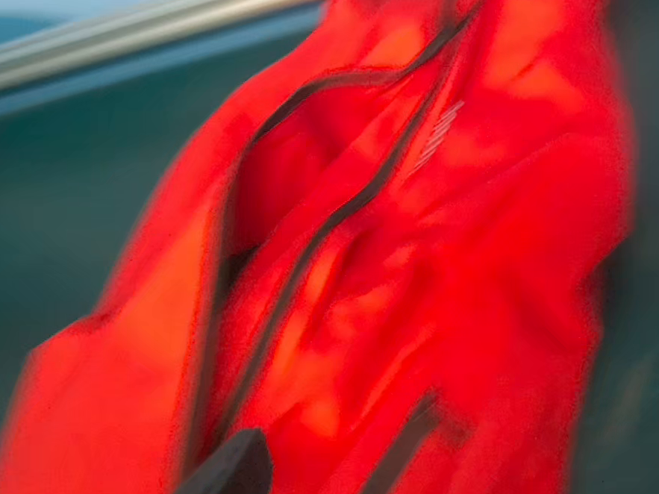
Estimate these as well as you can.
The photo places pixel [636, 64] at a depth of 336 mm.
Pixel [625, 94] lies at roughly 332 mm from the camera.
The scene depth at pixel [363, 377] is 295 mm.
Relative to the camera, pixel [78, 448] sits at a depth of 312 mm.
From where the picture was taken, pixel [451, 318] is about 294 mm away.
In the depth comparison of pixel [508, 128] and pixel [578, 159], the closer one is pixel [578, 159].
